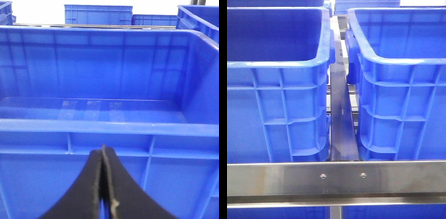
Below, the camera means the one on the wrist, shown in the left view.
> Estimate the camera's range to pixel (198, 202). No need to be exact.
9in.
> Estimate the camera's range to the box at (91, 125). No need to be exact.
7in.
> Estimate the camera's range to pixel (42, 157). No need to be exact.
8in.
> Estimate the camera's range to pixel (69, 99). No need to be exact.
20in.
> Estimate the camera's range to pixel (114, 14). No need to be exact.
55in.
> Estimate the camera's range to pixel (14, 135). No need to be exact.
7in.
